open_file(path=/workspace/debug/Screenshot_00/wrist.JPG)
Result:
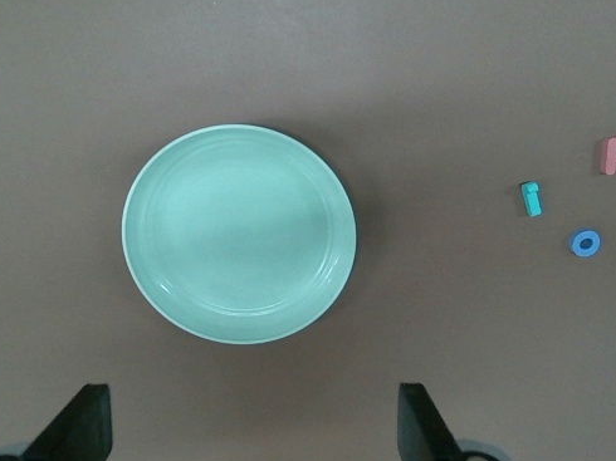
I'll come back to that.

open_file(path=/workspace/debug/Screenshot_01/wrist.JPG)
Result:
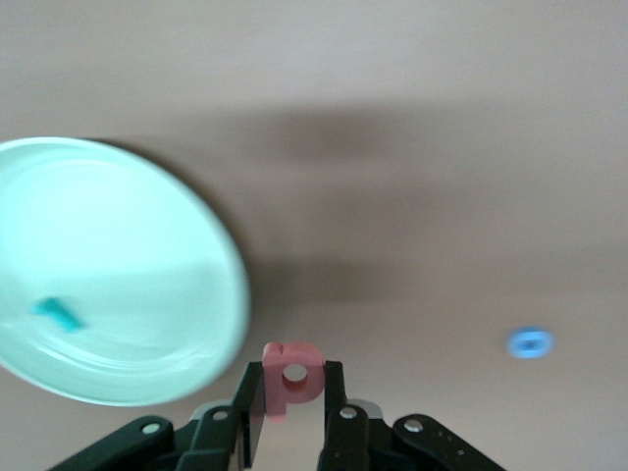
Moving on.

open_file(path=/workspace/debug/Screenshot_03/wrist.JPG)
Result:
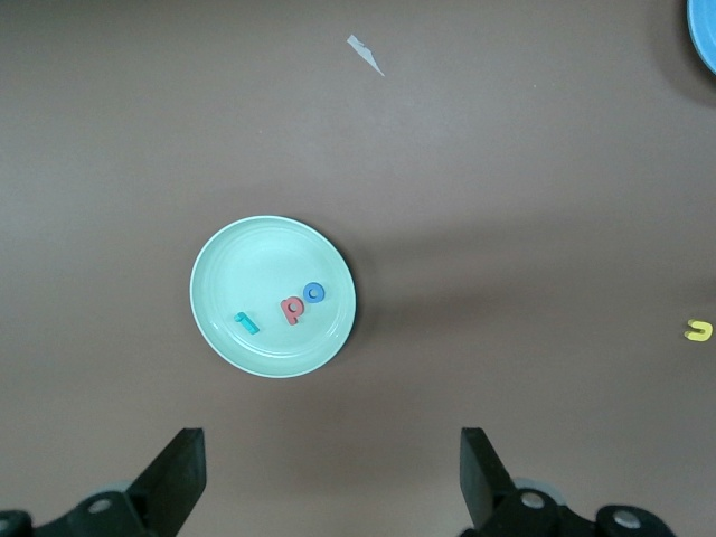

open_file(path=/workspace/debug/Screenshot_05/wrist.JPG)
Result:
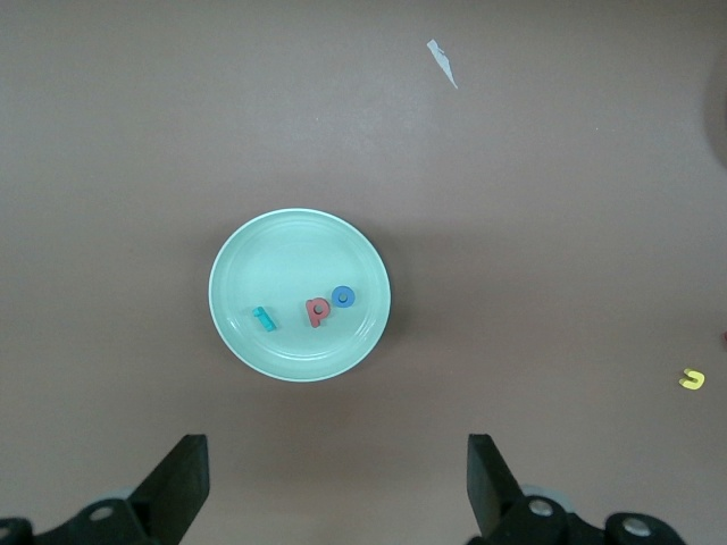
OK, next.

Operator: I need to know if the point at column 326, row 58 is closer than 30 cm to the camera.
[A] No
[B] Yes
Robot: A
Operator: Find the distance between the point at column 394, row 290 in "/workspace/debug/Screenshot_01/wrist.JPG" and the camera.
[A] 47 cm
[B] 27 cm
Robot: B
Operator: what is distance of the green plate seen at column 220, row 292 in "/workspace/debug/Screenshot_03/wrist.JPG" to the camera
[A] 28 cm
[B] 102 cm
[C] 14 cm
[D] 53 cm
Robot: D
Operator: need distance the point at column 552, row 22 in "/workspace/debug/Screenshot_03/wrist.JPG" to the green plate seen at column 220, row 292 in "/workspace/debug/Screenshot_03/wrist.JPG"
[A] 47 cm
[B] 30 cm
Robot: A
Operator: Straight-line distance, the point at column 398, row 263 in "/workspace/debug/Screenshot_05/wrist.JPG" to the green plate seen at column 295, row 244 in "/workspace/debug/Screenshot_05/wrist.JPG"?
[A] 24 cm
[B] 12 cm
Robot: B
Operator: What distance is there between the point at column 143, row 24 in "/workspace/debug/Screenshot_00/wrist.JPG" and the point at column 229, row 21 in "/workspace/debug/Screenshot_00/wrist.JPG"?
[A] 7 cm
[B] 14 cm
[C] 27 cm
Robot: A
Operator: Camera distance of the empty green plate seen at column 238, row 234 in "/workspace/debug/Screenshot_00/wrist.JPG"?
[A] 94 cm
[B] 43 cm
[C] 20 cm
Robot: B
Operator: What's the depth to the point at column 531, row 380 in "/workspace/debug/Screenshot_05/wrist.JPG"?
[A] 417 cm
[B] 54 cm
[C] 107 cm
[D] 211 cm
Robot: B
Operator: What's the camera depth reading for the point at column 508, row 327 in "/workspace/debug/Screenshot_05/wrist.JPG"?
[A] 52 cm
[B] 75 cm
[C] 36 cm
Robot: A
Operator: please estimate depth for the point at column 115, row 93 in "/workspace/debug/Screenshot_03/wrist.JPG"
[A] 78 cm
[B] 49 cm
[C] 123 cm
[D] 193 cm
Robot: B
